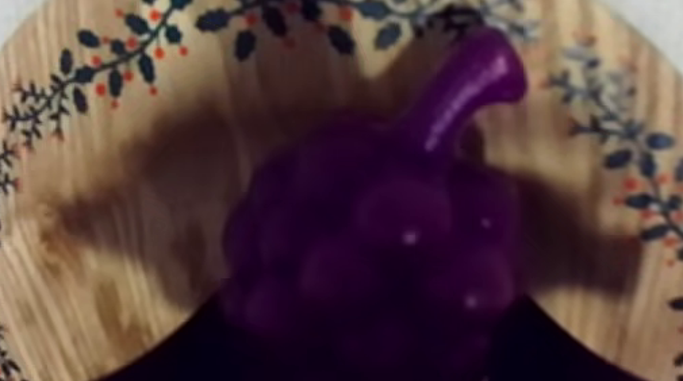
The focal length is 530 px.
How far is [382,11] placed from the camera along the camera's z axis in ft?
0.367

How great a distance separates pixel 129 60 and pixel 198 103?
0.88 inches

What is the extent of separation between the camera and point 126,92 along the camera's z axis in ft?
0.427

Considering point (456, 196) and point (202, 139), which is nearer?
point (456, 196)

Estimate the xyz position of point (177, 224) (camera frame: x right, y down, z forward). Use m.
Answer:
(-0.048, 0.010, 0.148)

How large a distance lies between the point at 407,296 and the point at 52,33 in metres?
0.116

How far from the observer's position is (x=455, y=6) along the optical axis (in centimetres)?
10.8

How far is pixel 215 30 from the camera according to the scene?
0.120 meters

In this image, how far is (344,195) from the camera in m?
0.096

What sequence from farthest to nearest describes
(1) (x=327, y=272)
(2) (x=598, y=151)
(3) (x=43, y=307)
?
(3) (x=43, y=307) → (2) (x=598, y=151) → (1) (x=327, y=272)

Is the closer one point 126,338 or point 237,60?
point 237,60

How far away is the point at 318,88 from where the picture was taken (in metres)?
0.123

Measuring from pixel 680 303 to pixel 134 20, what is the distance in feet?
0.551

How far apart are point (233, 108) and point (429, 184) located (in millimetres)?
59

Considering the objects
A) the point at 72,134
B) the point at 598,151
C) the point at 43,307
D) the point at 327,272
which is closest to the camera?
the point at 327,272

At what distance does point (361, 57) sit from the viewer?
0.386 ft

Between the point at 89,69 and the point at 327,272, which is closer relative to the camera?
the point at 327,272

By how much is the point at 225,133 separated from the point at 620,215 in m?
0.103

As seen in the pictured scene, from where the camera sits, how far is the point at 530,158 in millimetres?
120

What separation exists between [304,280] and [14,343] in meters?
0.157

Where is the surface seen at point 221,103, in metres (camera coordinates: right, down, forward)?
(-0.030, -0.022, 0.128)

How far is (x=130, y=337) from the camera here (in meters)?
0.168

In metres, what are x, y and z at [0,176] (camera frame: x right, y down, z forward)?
(-0.113, -0.005, 0.147)
